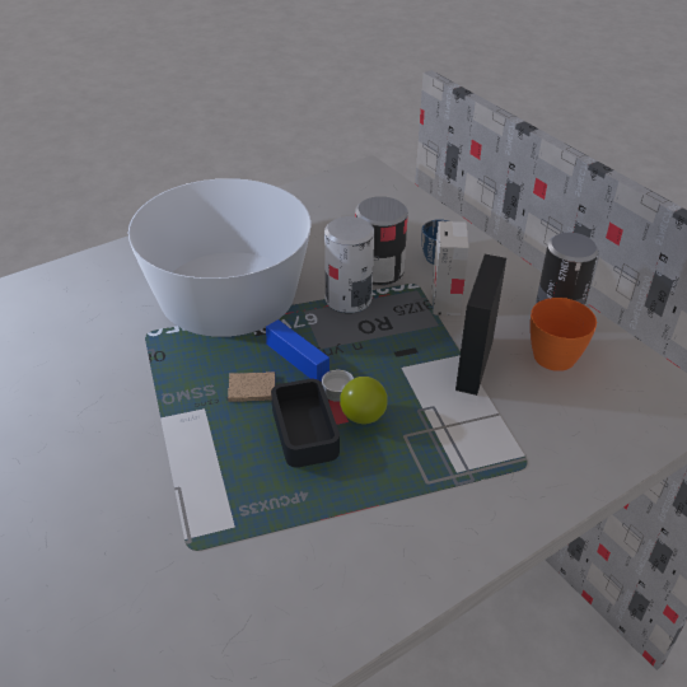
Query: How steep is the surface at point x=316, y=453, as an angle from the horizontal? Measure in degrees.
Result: 89°.
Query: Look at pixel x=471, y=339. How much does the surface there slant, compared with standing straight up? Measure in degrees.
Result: 0°.
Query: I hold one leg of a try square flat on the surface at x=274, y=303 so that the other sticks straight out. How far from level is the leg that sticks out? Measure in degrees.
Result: 13°.
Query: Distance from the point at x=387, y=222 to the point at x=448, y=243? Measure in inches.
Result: 4 inches.
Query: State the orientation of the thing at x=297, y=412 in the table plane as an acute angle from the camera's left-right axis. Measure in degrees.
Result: 76°.
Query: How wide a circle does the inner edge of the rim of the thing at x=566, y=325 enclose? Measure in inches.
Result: 3 inches.
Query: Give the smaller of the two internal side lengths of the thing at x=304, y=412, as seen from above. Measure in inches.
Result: 2 inches.
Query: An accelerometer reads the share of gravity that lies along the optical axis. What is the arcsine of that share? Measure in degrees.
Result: 41°.
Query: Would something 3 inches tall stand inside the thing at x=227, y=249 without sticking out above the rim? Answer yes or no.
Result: Yes.
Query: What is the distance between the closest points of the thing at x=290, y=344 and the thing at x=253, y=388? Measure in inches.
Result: 1 inch.
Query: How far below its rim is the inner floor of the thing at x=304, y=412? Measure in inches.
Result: 1 inch.
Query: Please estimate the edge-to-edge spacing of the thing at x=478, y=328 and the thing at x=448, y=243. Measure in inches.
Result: 2 inches.
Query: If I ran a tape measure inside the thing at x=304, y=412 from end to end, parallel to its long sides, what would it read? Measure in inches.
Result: 4 inches.
